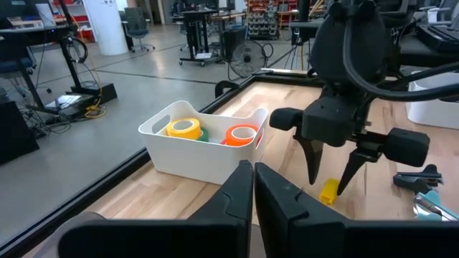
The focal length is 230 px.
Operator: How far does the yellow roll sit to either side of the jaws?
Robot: Left 10.3 centimeters.
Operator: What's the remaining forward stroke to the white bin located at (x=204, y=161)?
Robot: 21.4 centimeters.
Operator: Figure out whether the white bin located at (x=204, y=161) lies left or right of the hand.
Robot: Left.
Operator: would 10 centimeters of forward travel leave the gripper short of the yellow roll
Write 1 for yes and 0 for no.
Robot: 1
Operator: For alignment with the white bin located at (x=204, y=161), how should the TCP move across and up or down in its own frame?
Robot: Left 5.1 centimeters; down 10.6 centimeters.
